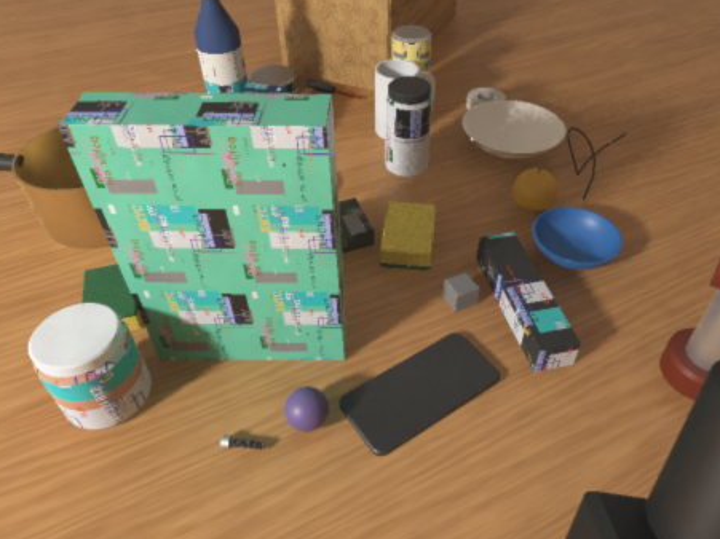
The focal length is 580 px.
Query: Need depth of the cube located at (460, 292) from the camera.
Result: Maybe 0.660 m.
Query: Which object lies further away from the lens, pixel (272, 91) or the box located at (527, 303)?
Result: It would be pixel (272, 91).
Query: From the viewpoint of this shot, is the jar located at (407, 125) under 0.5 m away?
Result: Nope
